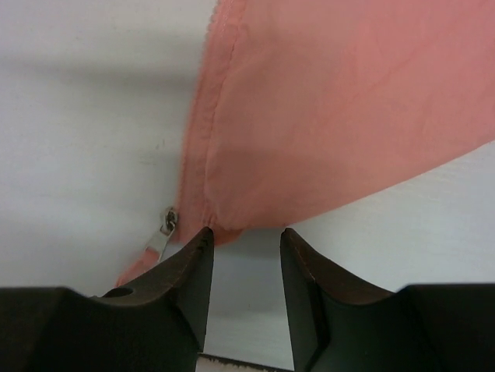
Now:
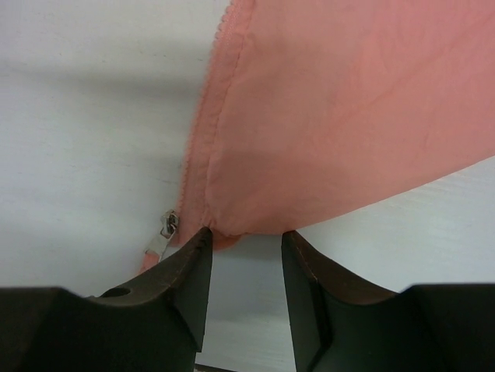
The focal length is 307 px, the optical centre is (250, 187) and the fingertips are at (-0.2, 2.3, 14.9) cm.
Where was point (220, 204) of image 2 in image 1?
[220, 199]
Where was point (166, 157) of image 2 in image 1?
[164, 152]
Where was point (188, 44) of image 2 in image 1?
[180, 35]
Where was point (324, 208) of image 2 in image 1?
[322, 200]
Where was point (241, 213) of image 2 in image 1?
[241, 207]
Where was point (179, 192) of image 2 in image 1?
[177, 188]
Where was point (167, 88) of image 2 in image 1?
[160, 80]
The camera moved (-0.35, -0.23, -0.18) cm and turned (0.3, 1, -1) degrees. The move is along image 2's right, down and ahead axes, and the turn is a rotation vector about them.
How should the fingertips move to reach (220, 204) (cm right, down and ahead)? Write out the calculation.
Same point in image 1: (220, 199)
Lens distortion: small
With the camera's turn undone = (220, 199) rotated by (-0.3, -1, 1) degrees = (214, 200)
Disparity in x = 214 - 220 = -6 px, too small to triangulate
Depth: about 14.7 cm
Right of the camera = (x - centre x) * depth / focal length = (220 - 250) * 14.7 / 307 = -1.4 cm
Down from the camera = (y - centre y) * depth / focal length = (204 - 187) * 14.7 / 307 = 0.8 cm
Offset = (right, down, depth) - fingertips = (-1.4, 0.8, 14.7) - (-0.2, 2.3, 14.9) = (-1.2, -1.5, -0.2) cm
If I closed now, would that point be between the fingertips? maybe
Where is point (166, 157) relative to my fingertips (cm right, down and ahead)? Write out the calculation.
Same point in image 1: (164, 152)
Lens distortion: small
With the camera's turn undone = (164, 152) rotated by (-0.3, -1, 1) degrees = (159, 152)
Disparity in x = 159 - 166 = -7 px, too small to triangulate
Depth: about 14.8 cm
Right of the camera = (x - centre x) * depth / focal length = (166 - 250) * 14.8 / 307 = -4.0 cm
Down from the camera = (y - centre y) * depth / focal length = (157 - 187) * 14.8 / 307 = -1.4 cm
Offset = (right, down, depth) - fingertips = (-4.0, -1.4, 14.8) - (-0.2, 2.3, 14.9) = (-3.8, -3.7, -0.1) cm
If I closed now, would that point be between the fingertips? no
